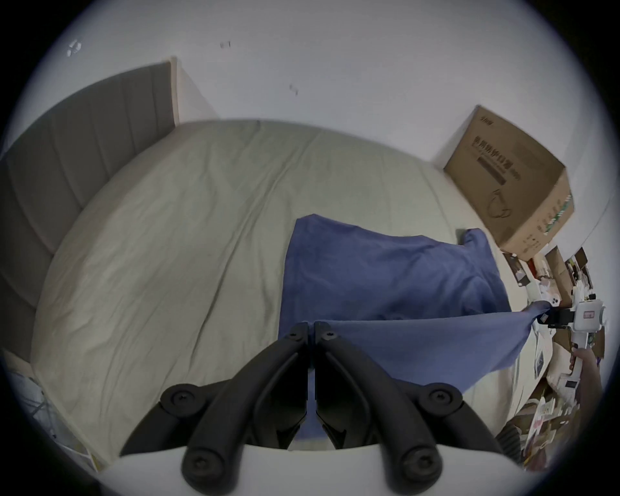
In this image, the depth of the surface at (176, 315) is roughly 18.9 centimetres.
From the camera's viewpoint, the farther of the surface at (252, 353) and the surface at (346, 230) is the surface at (346, 230).
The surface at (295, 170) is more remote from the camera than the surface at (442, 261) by 8.7 centimetres.
